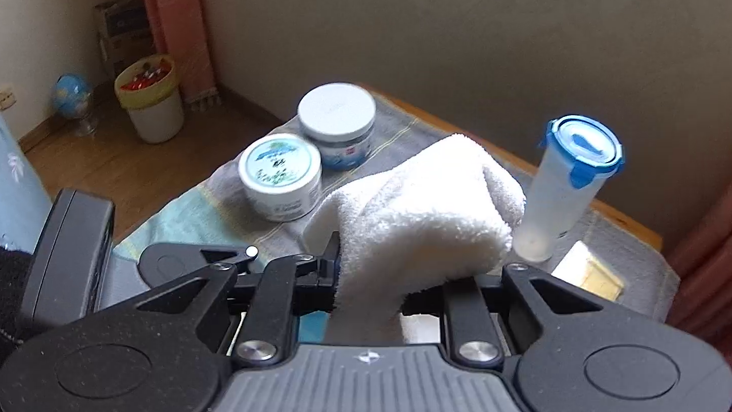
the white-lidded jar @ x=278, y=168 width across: 0.093 metres
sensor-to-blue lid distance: 0.298 metres
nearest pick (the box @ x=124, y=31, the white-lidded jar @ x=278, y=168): the white-lidded jar
